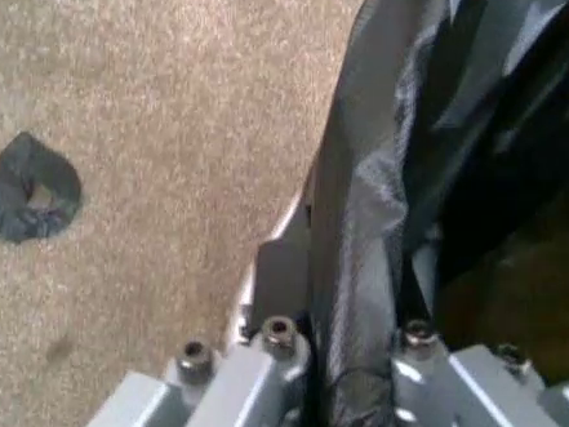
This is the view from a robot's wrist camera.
**Question:** Okay, the surface at [16, 351] versus the surface at [107, 167]: which one's closer to the camera?
**Answer:** surface at [16, 351]

**Question:** Okay, the surface at [179, 45] versus the surface at [12, 283]: which one's closer to the camera?
**Answer:** surface at [12, 283]

**Question:** Give me the range from the camera to the surface at [72, 248]. Use centimetres. Round it.
**Answer:** 32

**Question:** Is the surface at [170, 216] more distant from the camera than 70 centimeters? Reply YES or NO.
**Answer:** NO.

**Question:** Find the distance between the surface at [72, 136] and the camera. Use centimetres. Round it.
**Answer:** 33

